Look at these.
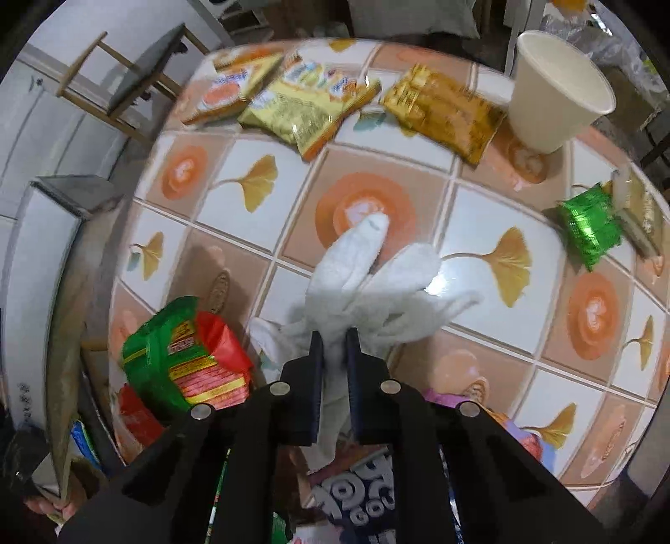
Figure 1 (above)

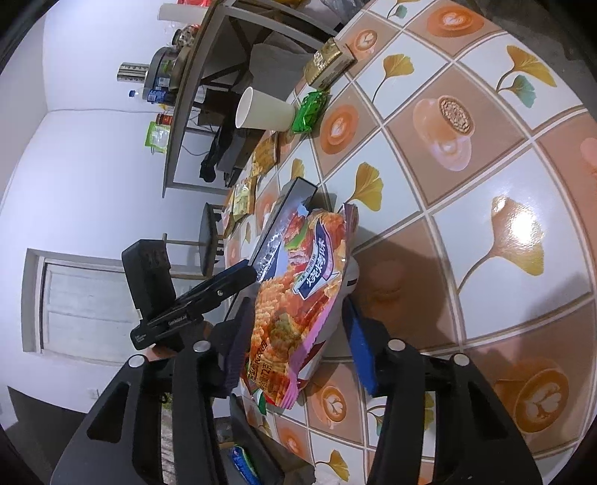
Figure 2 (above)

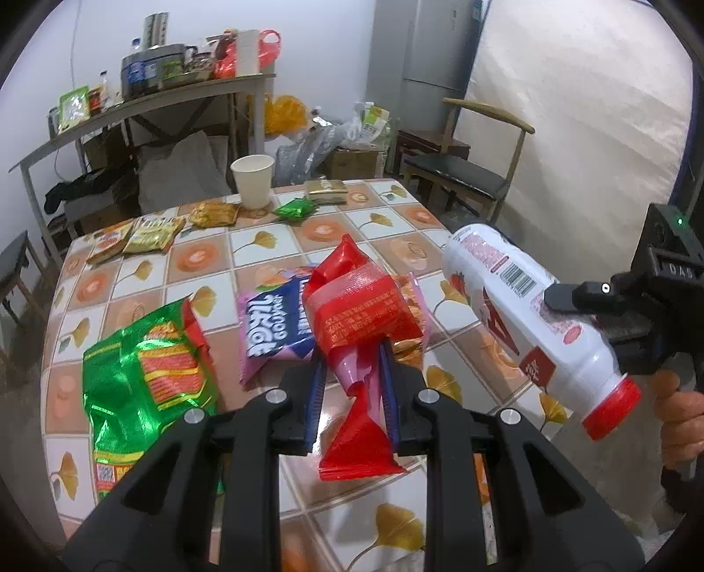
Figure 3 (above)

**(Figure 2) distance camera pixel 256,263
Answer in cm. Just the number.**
22

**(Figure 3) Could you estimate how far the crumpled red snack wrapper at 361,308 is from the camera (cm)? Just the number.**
11

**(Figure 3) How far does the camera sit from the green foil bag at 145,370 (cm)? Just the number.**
18

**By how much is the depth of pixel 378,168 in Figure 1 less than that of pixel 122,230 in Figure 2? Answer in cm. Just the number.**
130

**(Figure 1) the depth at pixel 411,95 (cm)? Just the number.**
16

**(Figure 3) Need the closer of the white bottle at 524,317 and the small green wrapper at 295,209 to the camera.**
white bottle

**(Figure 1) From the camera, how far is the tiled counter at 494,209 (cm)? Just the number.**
15

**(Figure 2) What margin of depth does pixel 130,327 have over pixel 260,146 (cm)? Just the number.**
108

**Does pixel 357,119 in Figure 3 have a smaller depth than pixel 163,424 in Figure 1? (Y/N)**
N

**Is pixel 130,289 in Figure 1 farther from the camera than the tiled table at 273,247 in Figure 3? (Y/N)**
N

